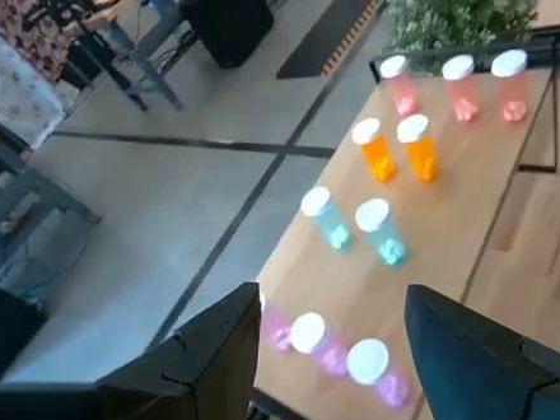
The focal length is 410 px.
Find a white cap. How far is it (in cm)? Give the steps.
Pixel: (369, 358)
Opposite edges: (368, 339), (368, 385)
Apparent span = 385 - 339 = 46 px
Actual span: about 2.7 cm
Depth = focal length * actual span / apparent span = 410 * 2.7 / 46 = 24.1 cm
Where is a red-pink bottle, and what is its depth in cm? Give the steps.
Pixel: (457, 69)
Opposite edges: (456, 56), (464, 121)
Apparent span = sqrt((464 - 456)^2 + (121 - 56)^2) = 65 px
Actual span: about 6.5 cm
Depth = focal length * actual span / apparent span = 410 * 6.5 / 65 = 41.0 cm
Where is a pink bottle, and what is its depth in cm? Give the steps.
Pixel: (508, 68)
Opposite edges: (508, 51), (511, 121)
Apparent span = sqrt((511 - 508)^2 + (121 - 51)^2) = 70 px
Actual span: about 6.4 cm
Depth = focal length * actual span / apparent span = 410 * 6.4 / 70 = 37.5 cm
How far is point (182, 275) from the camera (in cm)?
206.8
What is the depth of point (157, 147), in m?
3.106
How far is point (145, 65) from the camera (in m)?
3.213
